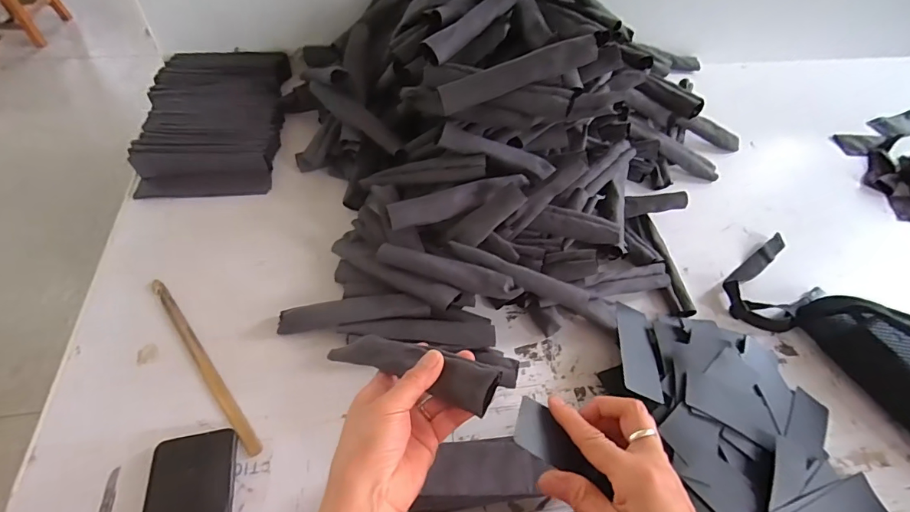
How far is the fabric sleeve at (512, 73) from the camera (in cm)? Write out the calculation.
Edges: (440, 99), (606, 40)
Physical size ≈ 20.7 cm
Apparent size = sqrt((606 - 440)^2 + (99 - 40)^2) = 176 px
Focal length ≈ 450 px
Depth = focal length * physical size / apparent size = 450 * 20.7 / 176 = 52.9 cm
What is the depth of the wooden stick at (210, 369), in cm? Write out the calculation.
Edges: (153, 281), (258, 454)
Physical size ≈ 23.3 cm
Apparent size = sqrt((258 - 153)^2 + (454 - 281)^2) = 202 px
Depth = focal length * physical size / apparent size = 450 * 23.3 / 202 = 51.9 cm
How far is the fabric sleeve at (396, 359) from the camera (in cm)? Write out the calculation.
Edges: (333, 348), (488, 406)
Physical size ≈ 14.2 cm
Apparent size = sqrt((488 - 333)^2 + (406 - 348)^2) = 165 px
Depth = focal length * physical size / apparent size = 450 * 14.2 / 165 = 38.7 cm
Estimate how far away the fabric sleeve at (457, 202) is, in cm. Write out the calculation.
Edges: (390, 219), (528, 182)
Physical size ≈ 18.0 cm
Apparent size = sqrt((528 - 390)^2 + (219 - 182)^2) = 143 px
Depth = focal length * physical size / apparent size = 450 * 18.0 / 143 = 56.6 cm
